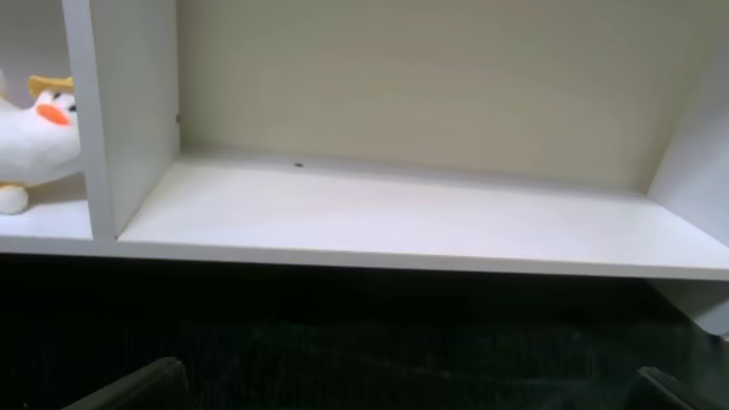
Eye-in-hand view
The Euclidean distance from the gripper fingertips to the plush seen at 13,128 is 12.9 inches.
